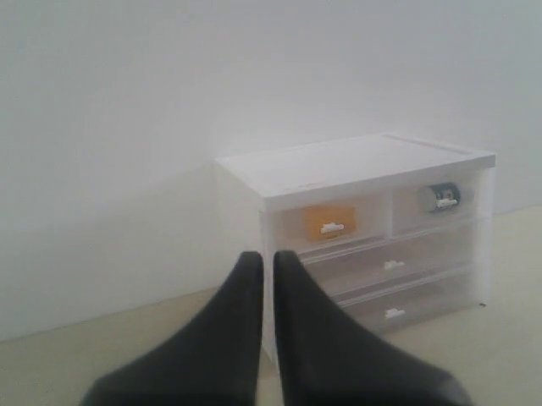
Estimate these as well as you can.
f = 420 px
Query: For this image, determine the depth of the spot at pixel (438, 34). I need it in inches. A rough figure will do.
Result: 30 inches.
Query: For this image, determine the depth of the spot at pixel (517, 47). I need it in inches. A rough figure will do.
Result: 32 inches.
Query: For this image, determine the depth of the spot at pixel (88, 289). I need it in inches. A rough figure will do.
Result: 27 inches.
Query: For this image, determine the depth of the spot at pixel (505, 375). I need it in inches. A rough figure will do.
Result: 20 inches.
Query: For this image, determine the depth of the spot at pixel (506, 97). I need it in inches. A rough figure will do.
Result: 33 inches.
